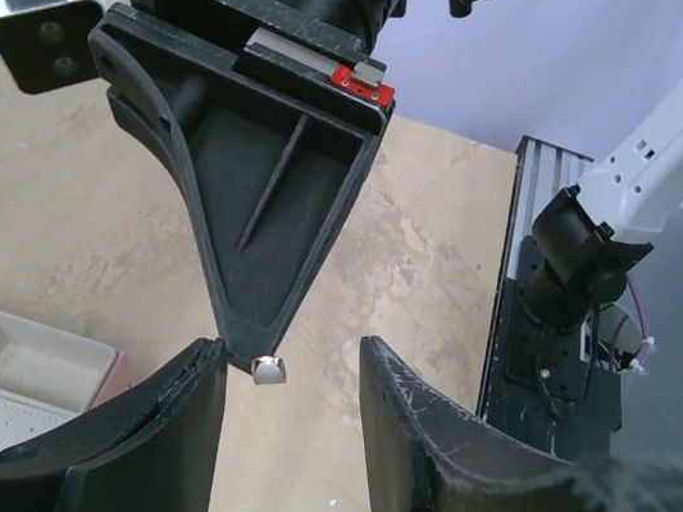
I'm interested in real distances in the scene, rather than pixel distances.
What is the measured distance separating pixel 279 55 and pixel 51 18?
0.096 meters

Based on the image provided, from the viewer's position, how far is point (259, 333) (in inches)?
6.27

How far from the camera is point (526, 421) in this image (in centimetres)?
49.6

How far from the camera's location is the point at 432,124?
798 millimetres

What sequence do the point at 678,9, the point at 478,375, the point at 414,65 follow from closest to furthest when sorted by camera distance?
1. the point at 478,375
2. the point at 678,9
3. the point at 414,65

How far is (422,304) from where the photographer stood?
0.570 metres

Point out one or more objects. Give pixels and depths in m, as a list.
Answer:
- gold setting (269,370): 0.154 m

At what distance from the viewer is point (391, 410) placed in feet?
0.305

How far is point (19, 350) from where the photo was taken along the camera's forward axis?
414 millimetres

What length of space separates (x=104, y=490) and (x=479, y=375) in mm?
499

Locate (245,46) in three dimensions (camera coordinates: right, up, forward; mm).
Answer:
(-30, 64, 168)

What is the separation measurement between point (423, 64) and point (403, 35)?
4.8 cm

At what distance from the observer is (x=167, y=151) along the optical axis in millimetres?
191

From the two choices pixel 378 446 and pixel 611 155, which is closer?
pixel 378 446

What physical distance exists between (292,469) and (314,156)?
32.9 cm

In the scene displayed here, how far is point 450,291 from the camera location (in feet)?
1.930

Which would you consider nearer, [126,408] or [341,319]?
[126,408]

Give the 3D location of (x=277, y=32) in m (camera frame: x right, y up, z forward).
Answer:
(-0.020, 0.070, 0.172)
